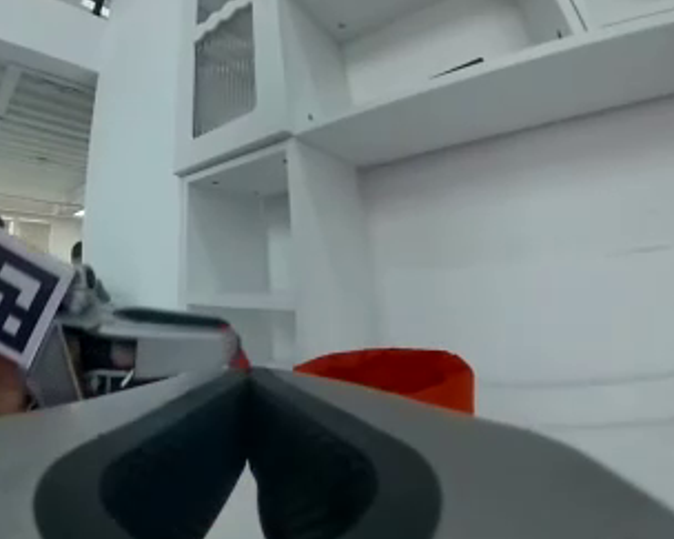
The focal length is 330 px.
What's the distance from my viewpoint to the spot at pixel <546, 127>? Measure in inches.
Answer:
19.8 inches.
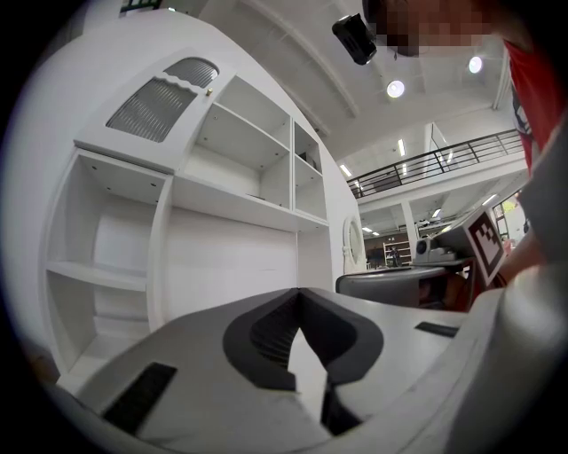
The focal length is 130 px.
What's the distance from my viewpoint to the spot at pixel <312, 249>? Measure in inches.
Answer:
29.2 inches.
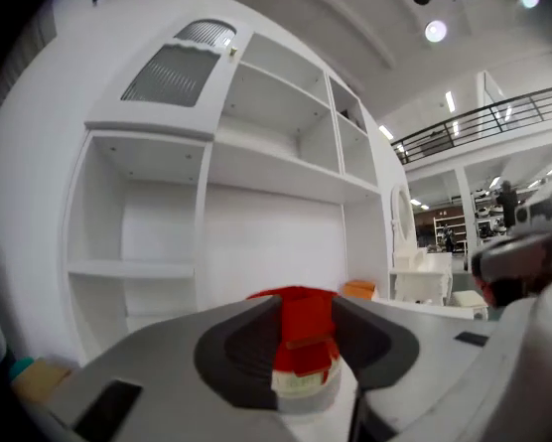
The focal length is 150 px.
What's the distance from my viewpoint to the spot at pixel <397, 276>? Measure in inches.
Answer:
36.0 inches.
